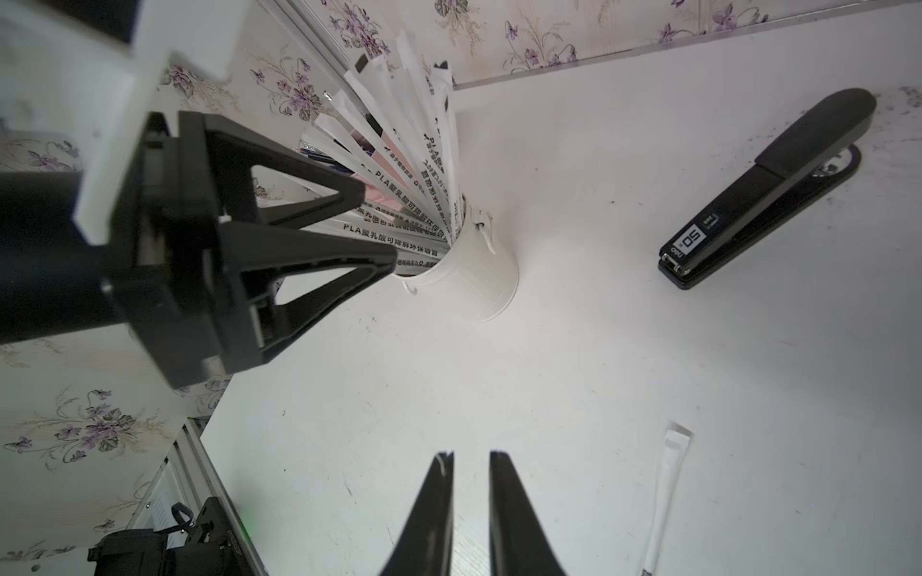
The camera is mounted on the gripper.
image from the wrist: is it up or down to get on the black stapler at pixel (811,159)
[1] up [2] down
[1] up
Report the distance the black stapler at pixel (811,159) lies ahead of the fingertips along the gripper's heading.
[1] 0.16 metres [2] 0.11 metres
[1] 0.16 metres
How much distance separates the camera from the white cup at pixel (472,282)?
[1] 0.29 metres [2] 0.08 metres [3] 0.15 metres
[1] 0.29 metres
To grab the black stapler at pixel (811,159), do I steer left or right?
[1] right [2] left
[1] right
